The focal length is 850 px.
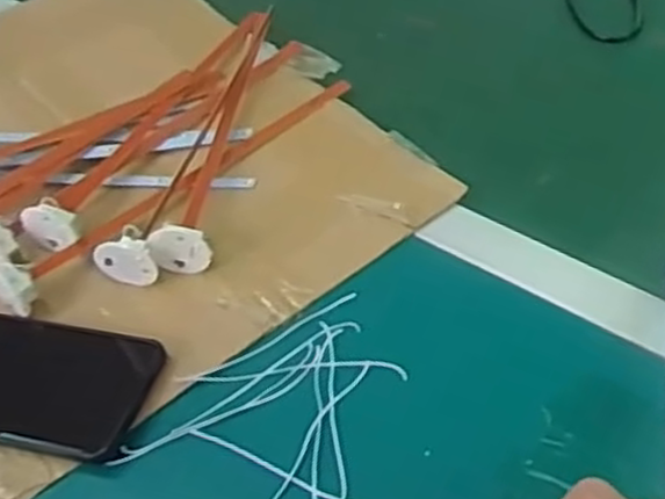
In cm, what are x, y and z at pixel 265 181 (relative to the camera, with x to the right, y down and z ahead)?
(-4.6, -4.9, 63.1)

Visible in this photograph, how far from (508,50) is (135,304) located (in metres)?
0.373

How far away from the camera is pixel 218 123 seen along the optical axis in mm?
670

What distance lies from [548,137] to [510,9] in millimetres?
178

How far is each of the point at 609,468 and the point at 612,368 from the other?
62mm

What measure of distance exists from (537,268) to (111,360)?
26.8cm

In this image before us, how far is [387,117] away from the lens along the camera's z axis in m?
0.675

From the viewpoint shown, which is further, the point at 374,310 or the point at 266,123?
the point at 266,123

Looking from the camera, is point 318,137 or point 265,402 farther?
point 318,137

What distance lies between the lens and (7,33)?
804mm

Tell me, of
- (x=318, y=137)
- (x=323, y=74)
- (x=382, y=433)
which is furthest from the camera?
(x=323, y=74)

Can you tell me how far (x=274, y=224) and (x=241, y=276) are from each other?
4.8 cm

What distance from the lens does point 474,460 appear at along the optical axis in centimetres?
46.4

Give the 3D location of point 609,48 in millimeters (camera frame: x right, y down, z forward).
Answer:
(238, -173, 706)

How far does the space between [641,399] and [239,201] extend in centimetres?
30.4

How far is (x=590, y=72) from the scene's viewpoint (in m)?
0.685

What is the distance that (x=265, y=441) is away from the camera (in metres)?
0.492

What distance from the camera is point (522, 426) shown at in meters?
0.470

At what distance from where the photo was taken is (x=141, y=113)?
0.682 metres

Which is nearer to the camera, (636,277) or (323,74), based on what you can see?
(636,277)

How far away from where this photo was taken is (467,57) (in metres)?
0.723

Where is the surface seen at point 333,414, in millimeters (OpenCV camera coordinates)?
(2, 95, 496)

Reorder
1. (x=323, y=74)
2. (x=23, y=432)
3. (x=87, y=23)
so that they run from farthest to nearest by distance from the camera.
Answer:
(x=87, y=23) > (x=323, y=74) > (x=23, y=432)
